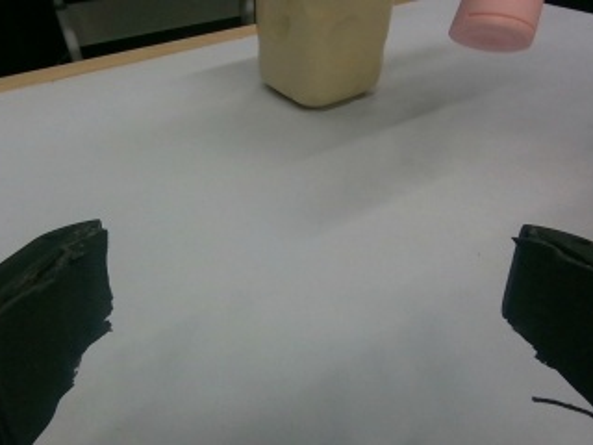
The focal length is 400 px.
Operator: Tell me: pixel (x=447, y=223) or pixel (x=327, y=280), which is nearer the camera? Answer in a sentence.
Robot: Between pixel (x=447, y=223) and pixel (x=327, y=280), the one closer to the camera is pixel (x=327, y=280).
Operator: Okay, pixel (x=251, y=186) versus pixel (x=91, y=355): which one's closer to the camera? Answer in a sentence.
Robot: Between pixel (x=91, y=355) and pixel (x=251, y=186), the nearer to the camera turns out to be pixel (x=91, y=355).
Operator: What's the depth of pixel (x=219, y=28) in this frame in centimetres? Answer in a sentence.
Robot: From the viewpoint of this photo, pixel (x=219, y=28) is 176.5 cm away.
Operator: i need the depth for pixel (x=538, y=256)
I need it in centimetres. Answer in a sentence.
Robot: In this image, the depth of pixel (x=538, y=256) is roughly 8.2 cm.
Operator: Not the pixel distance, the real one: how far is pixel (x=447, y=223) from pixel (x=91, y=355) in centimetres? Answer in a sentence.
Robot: The segment joining pixel (x=447, y=223) and pixel (x=91, y=355) has a length of 18.8 cm.
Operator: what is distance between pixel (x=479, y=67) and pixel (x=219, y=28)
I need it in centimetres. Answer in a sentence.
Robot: The estimated distance from pixel (x=219, y=28) to pixel (x=479, y=67) is 163.2 cm.
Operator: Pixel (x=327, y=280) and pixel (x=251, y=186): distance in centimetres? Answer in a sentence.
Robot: A straight line from pixel (x=327, y=280) to pixel (x=251, y=186) would be 8.4 cm long.
